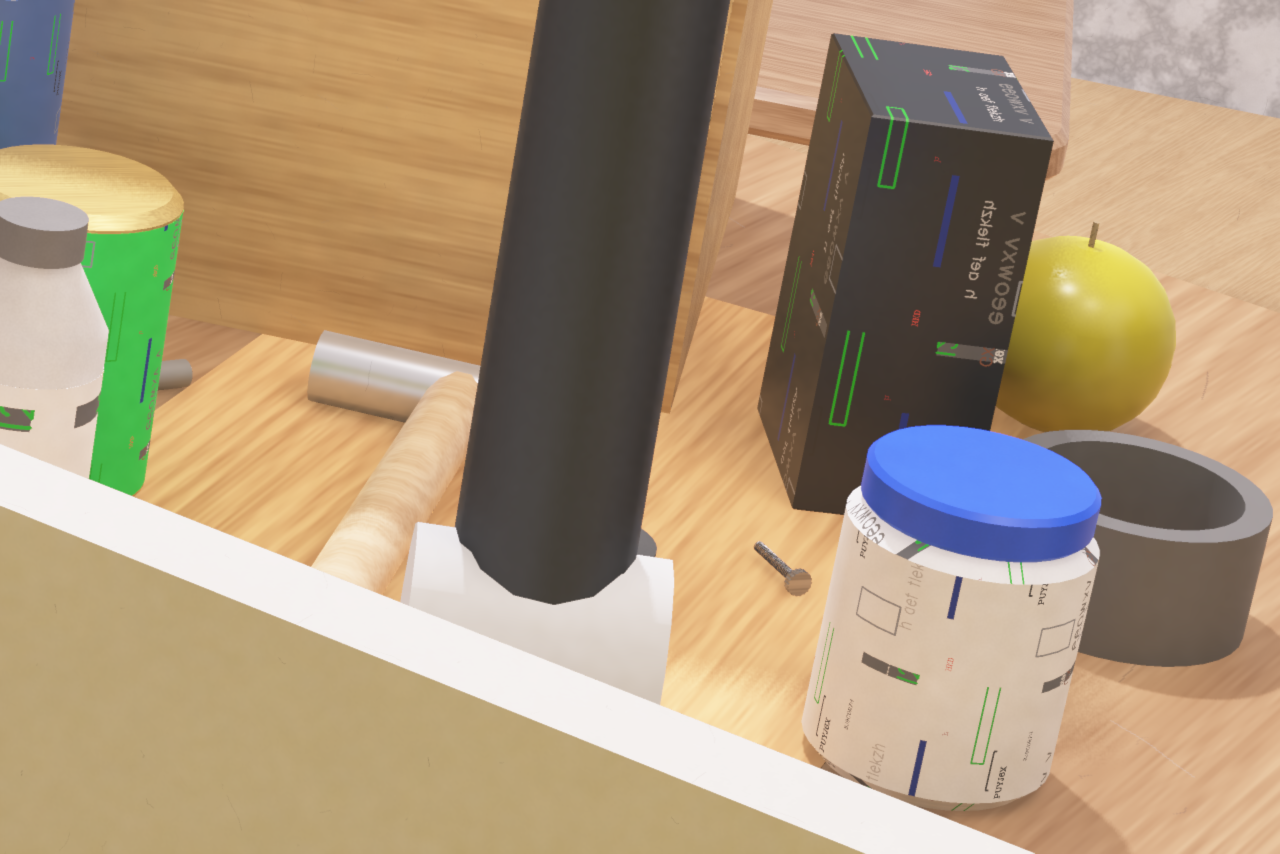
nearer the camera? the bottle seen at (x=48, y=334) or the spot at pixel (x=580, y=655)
spot at pixel (x=580, y=655)

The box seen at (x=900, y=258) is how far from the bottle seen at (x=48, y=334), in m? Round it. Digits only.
0.3

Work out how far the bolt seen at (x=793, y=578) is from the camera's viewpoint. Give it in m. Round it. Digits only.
1.6

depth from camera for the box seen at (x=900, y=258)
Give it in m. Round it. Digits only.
1.6

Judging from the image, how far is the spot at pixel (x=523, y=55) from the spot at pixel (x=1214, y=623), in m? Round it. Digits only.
0.3

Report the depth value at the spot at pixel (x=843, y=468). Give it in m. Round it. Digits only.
1.6

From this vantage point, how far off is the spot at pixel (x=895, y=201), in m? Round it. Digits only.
1.6

